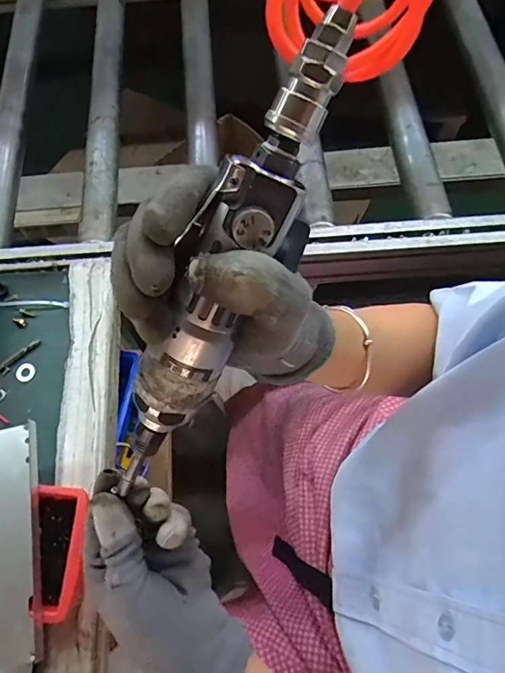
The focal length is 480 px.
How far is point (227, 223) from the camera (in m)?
0.205
